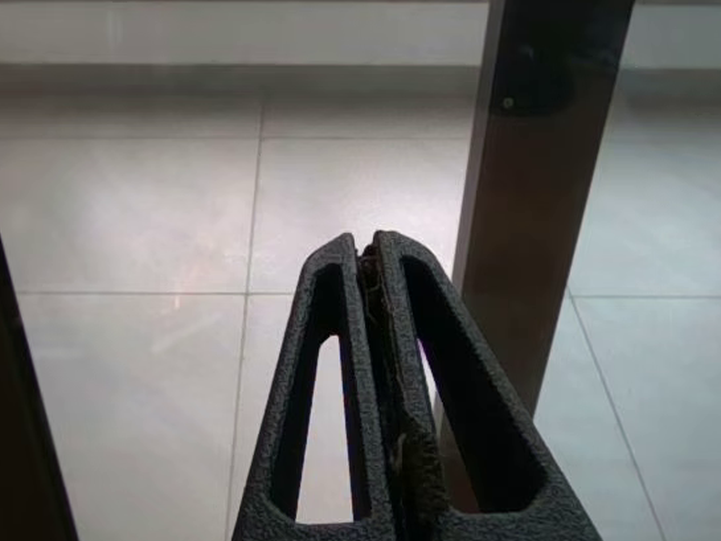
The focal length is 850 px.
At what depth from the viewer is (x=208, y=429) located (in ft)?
2.473

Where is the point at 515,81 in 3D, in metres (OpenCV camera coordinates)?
(0.093, -0.117, 0.537)

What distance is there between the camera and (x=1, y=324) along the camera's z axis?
25.01 inches

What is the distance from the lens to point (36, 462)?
734 millimetres

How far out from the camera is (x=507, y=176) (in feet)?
1.904

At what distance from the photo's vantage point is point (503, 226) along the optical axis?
1.990ft

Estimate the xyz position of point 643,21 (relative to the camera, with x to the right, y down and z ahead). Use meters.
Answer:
(0.162, -0.145, 0.509)

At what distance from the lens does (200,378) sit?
714 mm

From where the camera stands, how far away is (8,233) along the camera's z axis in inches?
23.72

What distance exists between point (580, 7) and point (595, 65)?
0.039 meters

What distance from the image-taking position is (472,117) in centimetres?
56.7

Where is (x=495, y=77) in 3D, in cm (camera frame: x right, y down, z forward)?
(8.0, -12.0, 53.7)

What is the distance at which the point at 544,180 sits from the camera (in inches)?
22.81
